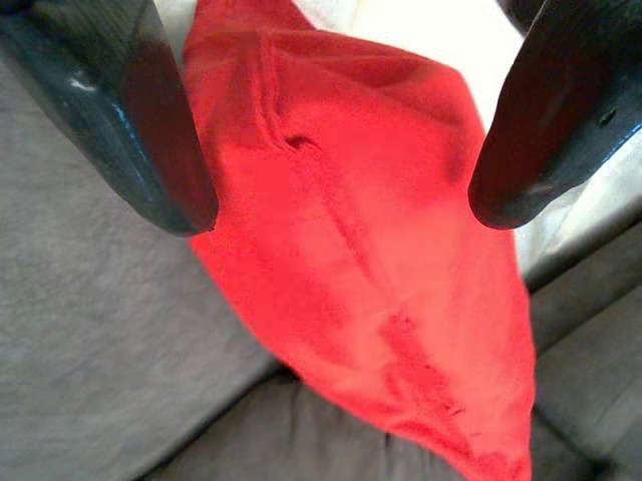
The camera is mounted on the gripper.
Q1. Could you estimate how far the point at (343, 184) is from the camera? Tell me briefly.
A1. About 10.4 cm from the camera.

Q2. How far away from the viewer does the point at (373, 449) sit? Answer in a sentence.
A2. I'd say 23.6 cm.

Q3. Work out whether the point at (356, 121) or the point at (218, 393) is the more distant one. Answer in a sentence.
A3. I think the point at (218, 393).

Q4. Next: the point at (288, 60) or the point at (618, 113), which is closer to the camera? Answer in a sentence.
A4. The closer one is the point at (618, 113).

